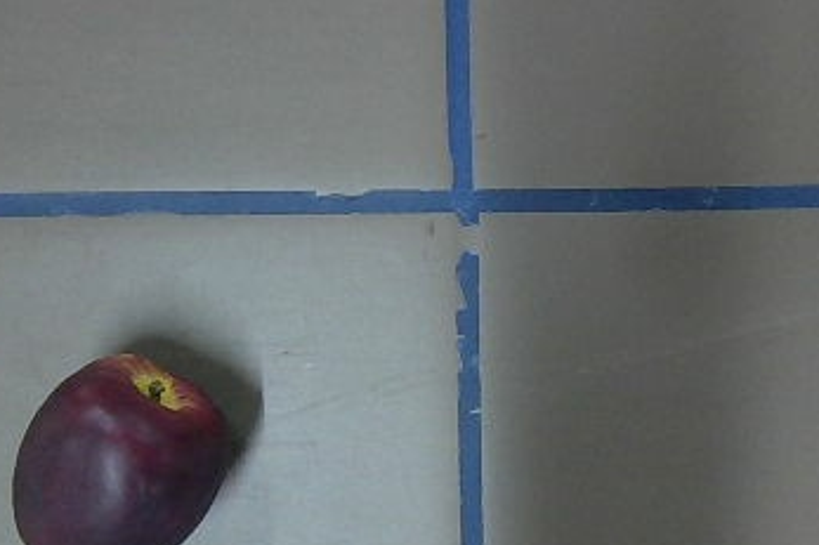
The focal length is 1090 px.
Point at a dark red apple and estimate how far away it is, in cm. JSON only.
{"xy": [126, 451], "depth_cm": 41.1}
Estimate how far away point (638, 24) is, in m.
0.454
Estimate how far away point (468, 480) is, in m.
0.478
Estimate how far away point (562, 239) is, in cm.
46.4
